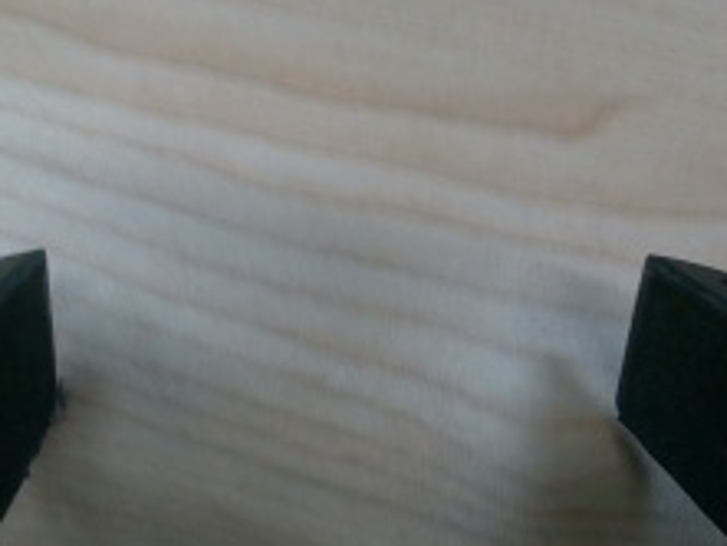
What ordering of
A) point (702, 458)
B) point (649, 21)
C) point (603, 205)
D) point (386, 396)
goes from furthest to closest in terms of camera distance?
point (649, 21)
point (603, 205)
point (386, 396)
point (702, 458)

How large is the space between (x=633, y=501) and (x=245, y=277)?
63 mm

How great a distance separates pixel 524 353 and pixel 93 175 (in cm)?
7.5

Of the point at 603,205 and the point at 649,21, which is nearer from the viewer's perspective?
the point at 603,205

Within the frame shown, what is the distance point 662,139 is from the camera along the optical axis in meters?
0.135

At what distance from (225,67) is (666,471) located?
0.096 metres

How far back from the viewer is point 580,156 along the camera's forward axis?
131 mm

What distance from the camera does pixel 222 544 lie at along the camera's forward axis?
0.306ft

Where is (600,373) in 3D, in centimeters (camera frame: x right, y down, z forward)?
(3.5, 1.5, 11.3)

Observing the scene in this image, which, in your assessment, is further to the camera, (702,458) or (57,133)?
(57,133)

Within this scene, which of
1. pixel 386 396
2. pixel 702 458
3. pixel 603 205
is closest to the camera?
pixel 702 458

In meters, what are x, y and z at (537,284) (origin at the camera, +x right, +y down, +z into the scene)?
(0.027, 0.002, 0.118)

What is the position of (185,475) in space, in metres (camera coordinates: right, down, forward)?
(-0.024, 0.028, 0.096)

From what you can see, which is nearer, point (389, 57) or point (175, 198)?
point (175, 198)

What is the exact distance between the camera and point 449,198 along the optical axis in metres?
0.123

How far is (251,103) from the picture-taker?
5.00 inches

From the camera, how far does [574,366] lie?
112 mm

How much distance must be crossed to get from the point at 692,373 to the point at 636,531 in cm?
3.0

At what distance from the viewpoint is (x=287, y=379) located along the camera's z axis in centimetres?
10.5

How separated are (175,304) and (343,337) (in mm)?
26

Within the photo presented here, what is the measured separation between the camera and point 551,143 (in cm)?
13.2

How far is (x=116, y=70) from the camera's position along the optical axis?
0.126 m
